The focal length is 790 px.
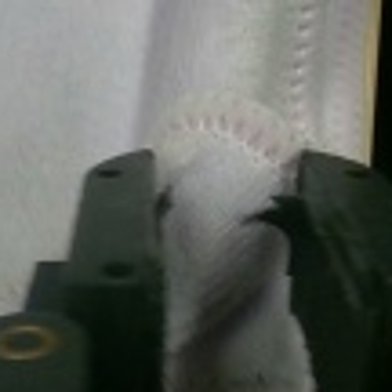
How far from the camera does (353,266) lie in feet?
0.279

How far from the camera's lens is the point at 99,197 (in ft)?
0.325

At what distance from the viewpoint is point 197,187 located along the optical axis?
0.112 m

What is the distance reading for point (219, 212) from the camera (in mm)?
111

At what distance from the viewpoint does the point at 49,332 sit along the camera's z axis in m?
0.076

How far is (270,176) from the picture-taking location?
0.379 feet

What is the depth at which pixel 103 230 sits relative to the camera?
0.091 metres

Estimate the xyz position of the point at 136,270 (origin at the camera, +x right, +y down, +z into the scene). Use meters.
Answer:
(-0.006, 0.008, 0.083)

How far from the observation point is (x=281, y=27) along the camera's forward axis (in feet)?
0.435

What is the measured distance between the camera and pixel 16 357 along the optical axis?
0.241 feet
